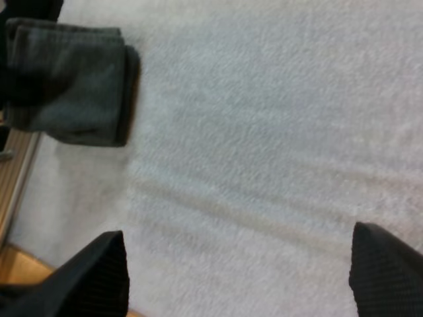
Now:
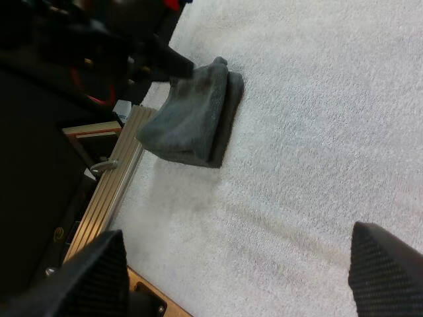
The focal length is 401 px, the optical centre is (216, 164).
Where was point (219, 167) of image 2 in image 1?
[124, 146]
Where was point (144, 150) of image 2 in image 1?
[42, 137]
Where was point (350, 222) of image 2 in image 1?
[253, 184]
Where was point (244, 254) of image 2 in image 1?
[158, 230]
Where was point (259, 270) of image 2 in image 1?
[173, 243]
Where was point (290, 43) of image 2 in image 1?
[183, 13]
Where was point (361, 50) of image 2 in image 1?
[251, 16]
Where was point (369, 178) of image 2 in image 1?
[268, 141]
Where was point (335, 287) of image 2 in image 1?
[245, 248]
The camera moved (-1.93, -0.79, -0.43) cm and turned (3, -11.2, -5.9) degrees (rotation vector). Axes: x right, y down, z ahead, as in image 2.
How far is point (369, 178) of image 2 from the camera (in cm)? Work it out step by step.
Same point in image 1: (268, 141)
Lens distortion: small
Corrected for the turn = (268, 141) rotated by (-3, 11.2, 5.9) degrees = (352, 171)
Disparity in x = 352 - 369 = -17 px
Pixels from centre = 352 - 216 = 136 px
Depth = (focal length * move right - pixels from centre * move ahead) / disparity = (401 * (-1.93) - 136 * (-0.43)) / (-17) = (-773.93 - (-58.48)) / (-17) = -715.45 / (-17) = 42.1 cm
